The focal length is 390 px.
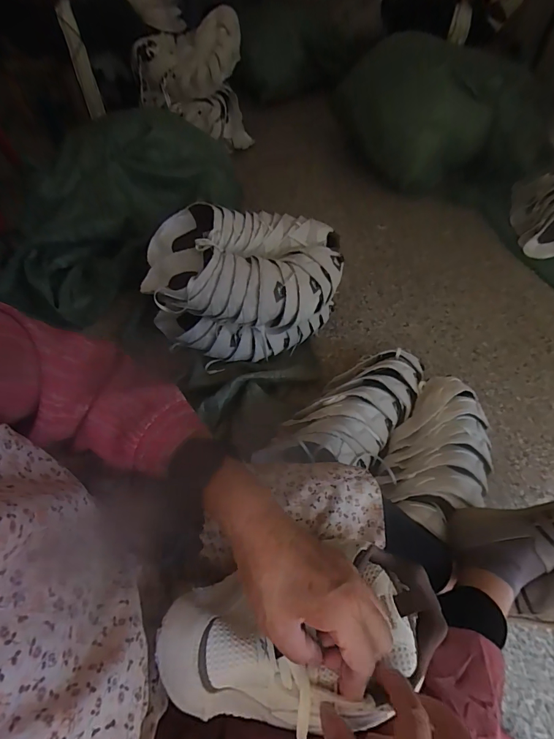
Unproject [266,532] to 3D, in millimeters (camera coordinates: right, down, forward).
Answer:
(-7, 114, 272)

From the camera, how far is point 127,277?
1.19m

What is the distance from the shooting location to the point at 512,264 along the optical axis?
4.154 ft

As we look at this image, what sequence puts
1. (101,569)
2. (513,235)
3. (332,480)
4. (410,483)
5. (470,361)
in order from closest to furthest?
(101,569), (332,480), (410,483), (470,361), (513,235)

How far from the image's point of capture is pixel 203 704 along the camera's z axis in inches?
11.58

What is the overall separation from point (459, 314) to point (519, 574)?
78.1cm

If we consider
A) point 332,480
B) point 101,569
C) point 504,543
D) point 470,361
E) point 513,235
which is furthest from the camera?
point 513,235

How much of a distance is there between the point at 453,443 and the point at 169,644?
0.62 meters

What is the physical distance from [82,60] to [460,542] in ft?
7.81

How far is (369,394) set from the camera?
818 millimetres

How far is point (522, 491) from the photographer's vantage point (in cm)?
82.6

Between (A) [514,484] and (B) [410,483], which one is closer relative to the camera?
(B) [410,483]

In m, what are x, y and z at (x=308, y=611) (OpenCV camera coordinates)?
(0.021, 0.159, 0.256)

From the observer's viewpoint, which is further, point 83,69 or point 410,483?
point 83,69

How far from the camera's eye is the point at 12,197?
1.43 meters

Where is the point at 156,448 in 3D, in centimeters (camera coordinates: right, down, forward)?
(-9.7, 6.4, 31.6)

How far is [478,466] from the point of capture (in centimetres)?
74.6

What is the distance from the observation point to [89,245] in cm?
120.7

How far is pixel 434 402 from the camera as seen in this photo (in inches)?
32.18

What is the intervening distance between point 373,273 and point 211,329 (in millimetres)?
600

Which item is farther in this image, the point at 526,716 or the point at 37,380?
the point at 526,716

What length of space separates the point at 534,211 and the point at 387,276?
1.938 ft

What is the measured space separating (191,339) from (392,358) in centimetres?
49.6
